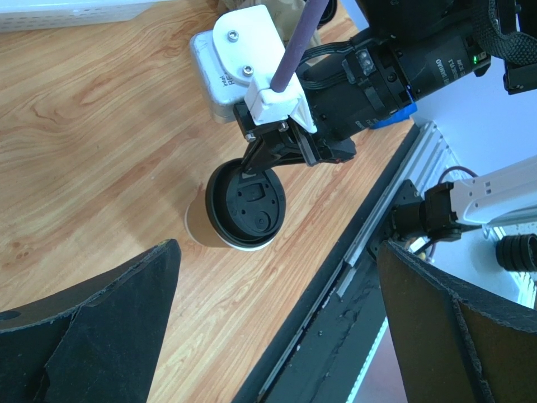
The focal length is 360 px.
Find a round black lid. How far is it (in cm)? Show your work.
Position in the image: (244, 196)
Edge pixels: (206, 190), (283, 218)
Apparent size = sqrt((283 - 206)^2 + (218 - 190)^2) = 82 px
Actual size ≈ 8.1 cm
Distance from the camera = focal length * actual size / apparent size = 360 * 8.1 / 82 = 35.6 cm
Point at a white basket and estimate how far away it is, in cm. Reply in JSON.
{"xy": [5, 18], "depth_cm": 31.8}
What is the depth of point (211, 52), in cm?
17.5
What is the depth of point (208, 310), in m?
0.425
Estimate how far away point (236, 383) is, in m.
0.428
